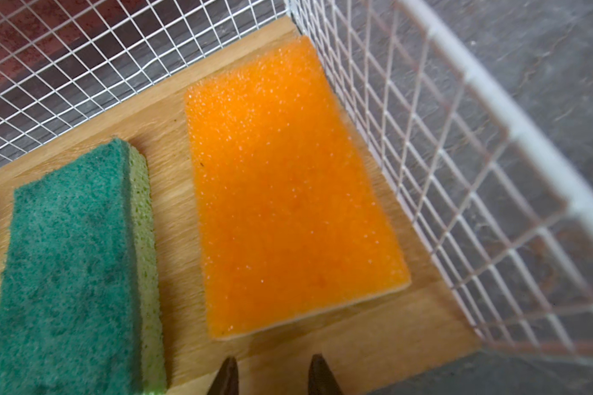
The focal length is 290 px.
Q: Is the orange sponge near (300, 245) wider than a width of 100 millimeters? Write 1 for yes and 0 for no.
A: 0
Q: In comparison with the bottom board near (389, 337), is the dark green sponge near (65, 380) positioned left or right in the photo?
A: left
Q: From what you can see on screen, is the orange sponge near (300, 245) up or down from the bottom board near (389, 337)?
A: up
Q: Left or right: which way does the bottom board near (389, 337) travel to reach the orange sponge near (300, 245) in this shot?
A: left
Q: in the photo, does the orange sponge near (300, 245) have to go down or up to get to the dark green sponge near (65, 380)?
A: down
